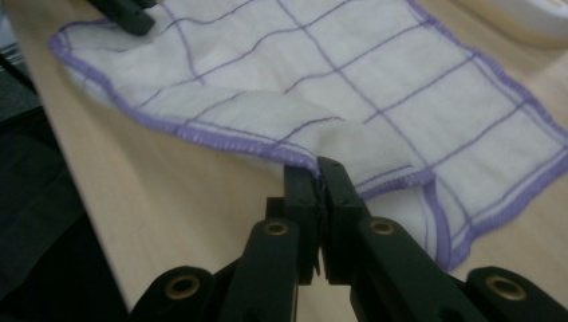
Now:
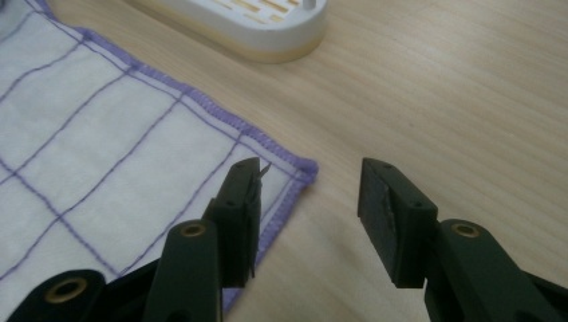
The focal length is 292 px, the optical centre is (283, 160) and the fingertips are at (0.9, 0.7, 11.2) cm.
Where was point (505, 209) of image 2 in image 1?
out of view
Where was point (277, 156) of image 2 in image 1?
[552, 129]
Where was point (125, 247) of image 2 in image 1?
[430, 151]
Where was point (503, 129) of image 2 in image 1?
out of view
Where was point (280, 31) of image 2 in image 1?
out of view
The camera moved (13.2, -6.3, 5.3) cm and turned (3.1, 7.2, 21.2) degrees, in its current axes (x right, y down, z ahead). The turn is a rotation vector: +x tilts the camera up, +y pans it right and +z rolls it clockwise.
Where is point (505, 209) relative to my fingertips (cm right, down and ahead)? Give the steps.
Match in image 1: out of view, so can't triangulate
Estimated depth: about 13.3 cm
Right of the camera = (x - centre x) * depth / focal length = (505 - 283) * 13.3 / 292 = 10.1 cm
Down from the camera = (y - centre y) * depth / focal length = (209 - 160) * 13.3 / 292 = 2.2 cm
From the fingertips = (right, down, depth) - fingertips = (10.1, 2.2, 13.3) - (0.9, 0.7, 11.2) = (9.2, 1.5, 2.1) cm
Would the fingertips close on that exact spot? no
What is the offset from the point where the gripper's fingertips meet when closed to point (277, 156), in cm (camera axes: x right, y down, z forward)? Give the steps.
Match in image 1: (552, 129)
Lens distortion: small
With the camera's turn undone = (552, 129) rotated by (-3.1, -7.2, -21.2) degrees = (466, 68)
Disparity in x = 466 - 277 = 189 px
Pixels from centre = 466 - 283 = 183 px
Depth = (focal length * move right - pixels from centre * move ahead) / disparity = (292 * 13.2 - 183 * 5.3) / 189 = (3854.4 - 969.9) / 189 = 2884.5 / 189 = 15.3 cm
Right of the camera = (x - centre x) * depth / focal length = (277 - 283) * 15.3 / 292 = -0.3 cm
Down from the camera = (y - centre y) * depth / focal length = (156 - 160) * 15.3 / 292 = -0.2 cm
From the fingertips = (right, down, depth) - fingertips = (-0.3, -0.2, 15.3) - (0.9, 0.7, 11.2) = (-1.2, -0.9, 4.1) cm
Would the fingertips close on that exact spot? no
